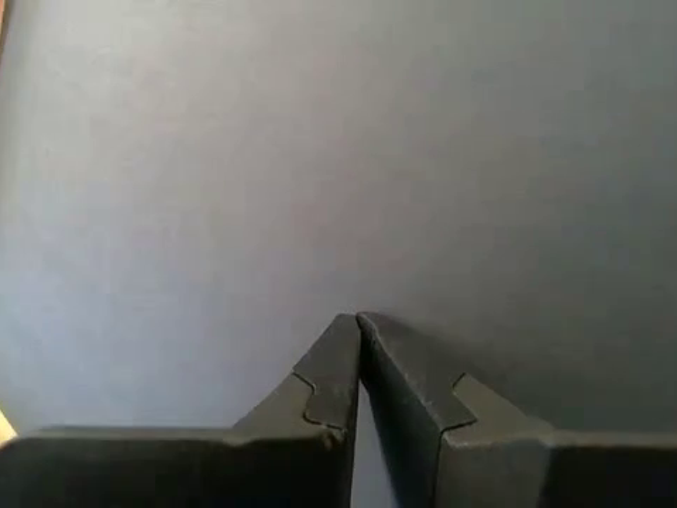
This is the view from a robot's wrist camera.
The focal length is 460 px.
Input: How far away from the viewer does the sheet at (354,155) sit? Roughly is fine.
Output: Roughly 107 millimeters
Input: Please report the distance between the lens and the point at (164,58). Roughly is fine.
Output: Roughly 145 millimeters
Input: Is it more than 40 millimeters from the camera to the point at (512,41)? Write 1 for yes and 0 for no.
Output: 1
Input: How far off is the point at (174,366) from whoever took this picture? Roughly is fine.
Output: Roughly 141 millimeters
